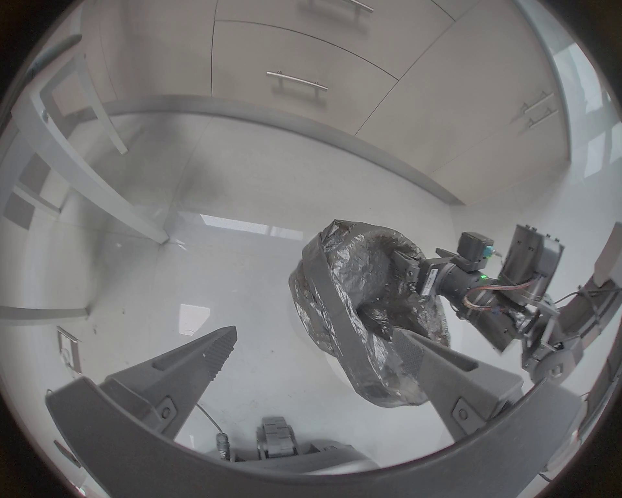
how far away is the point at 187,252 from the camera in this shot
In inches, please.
~13.5 in
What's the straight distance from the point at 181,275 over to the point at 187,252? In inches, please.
~2.2 in
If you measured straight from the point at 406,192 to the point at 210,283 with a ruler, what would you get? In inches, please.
~32.6 in
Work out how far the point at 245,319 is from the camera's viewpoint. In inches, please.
~14.1 in
